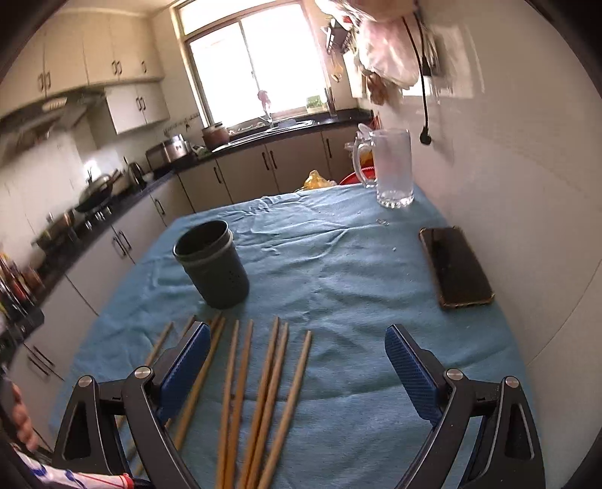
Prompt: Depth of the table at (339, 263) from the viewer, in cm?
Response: 33.7 cm

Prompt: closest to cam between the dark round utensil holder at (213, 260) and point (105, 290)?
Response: The dark round utensil holder at (213, 260)

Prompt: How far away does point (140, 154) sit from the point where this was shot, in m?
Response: 1.659 m

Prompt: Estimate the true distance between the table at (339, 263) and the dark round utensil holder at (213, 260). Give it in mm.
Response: 178 mm

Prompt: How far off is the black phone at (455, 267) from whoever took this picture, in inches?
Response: 10.2 in

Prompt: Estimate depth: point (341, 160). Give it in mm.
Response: 1370 mm

